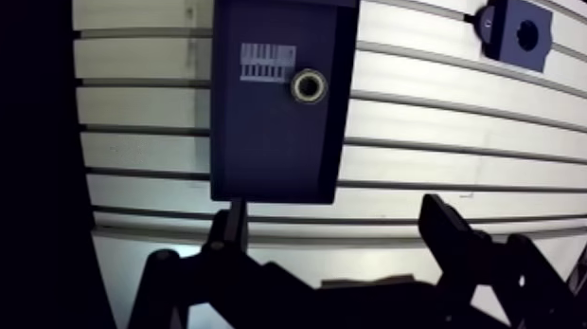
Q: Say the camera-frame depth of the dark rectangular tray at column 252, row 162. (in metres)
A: 0.370 m
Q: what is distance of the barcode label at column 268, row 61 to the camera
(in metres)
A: 0.328 m
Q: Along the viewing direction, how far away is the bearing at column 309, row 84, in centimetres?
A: 34.0 cm
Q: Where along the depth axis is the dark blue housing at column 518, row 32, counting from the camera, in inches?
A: 13.4 in
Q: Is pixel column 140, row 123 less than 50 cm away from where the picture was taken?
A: Yes
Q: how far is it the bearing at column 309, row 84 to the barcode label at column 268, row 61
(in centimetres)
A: 4.5 cm
